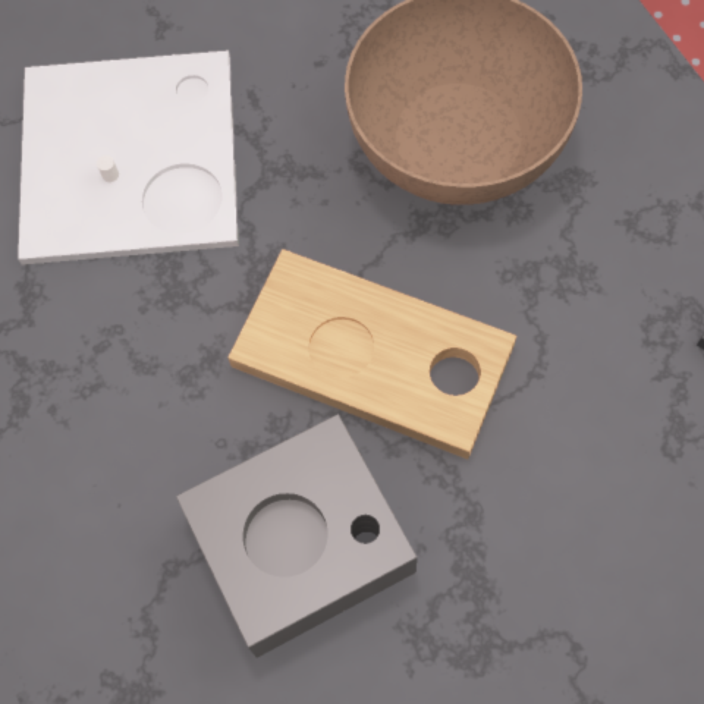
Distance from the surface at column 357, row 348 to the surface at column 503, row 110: 20.2 cm
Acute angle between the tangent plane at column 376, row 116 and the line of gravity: 42°
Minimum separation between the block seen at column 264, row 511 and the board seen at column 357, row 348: 1.5 cm
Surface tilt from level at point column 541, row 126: 47°
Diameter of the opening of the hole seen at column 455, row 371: 3.1 cm
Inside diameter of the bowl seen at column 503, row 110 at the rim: 14.3 cm
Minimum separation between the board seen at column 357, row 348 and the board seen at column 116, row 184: 3.2 cm
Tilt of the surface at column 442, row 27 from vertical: 23°
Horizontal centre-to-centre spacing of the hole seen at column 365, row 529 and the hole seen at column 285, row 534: 4.4 cm
